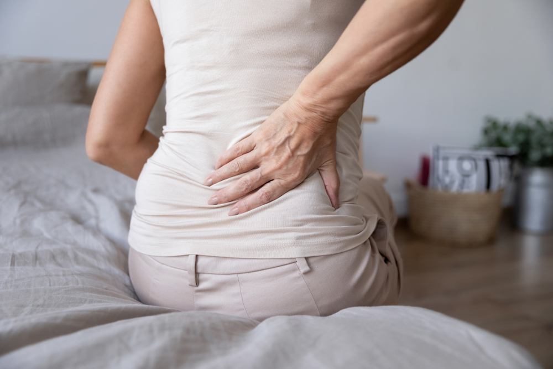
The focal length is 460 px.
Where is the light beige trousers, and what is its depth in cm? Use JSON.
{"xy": [279, 275], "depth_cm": 63.8}
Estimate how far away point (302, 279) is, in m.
0.634
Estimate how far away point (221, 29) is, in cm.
68.6
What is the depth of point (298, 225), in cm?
64.2
